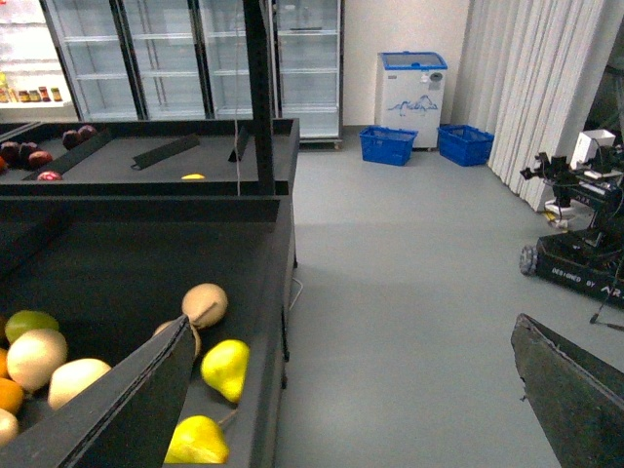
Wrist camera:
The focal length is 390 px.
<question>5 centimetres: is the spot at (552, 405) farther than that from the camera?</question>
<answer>Yes.</answer>
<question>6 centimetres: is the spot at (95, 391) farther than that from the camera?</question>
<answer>Yes.</answer>
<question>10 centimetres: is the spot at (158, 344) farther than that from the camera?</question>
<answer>No.</answer>
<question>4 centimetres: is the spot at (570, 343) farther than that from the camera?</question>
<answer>Yes.</answer>
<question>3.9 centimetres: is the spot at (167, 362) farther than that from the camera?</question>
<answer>Yes.</answer>
